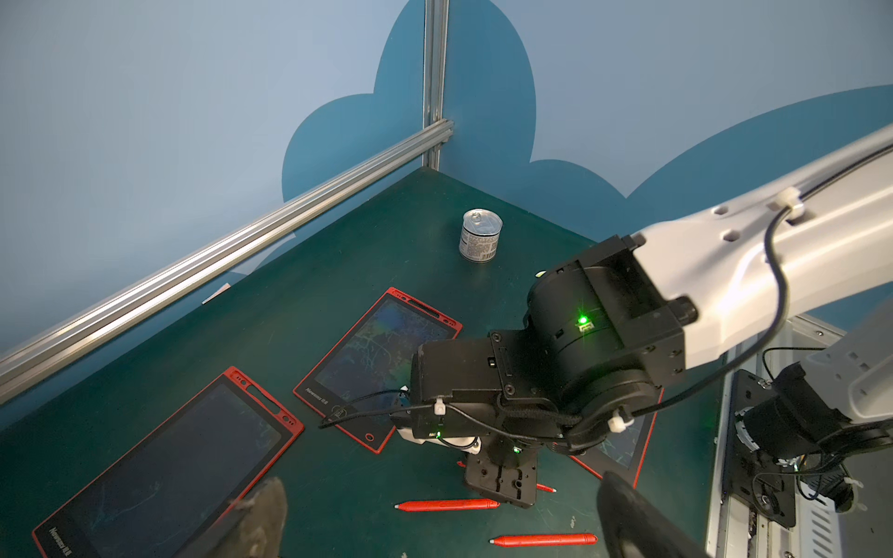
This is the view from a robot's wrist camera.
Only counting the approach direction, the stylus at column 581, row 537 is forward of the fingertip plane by 5.2 inches.
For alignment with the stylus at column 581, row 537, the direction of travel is right.
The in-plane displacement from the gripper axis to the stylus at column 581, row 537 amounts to 6.0 inches right and 10.7 inches down.
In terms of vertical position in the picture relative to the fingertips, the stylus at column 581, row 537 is further down.
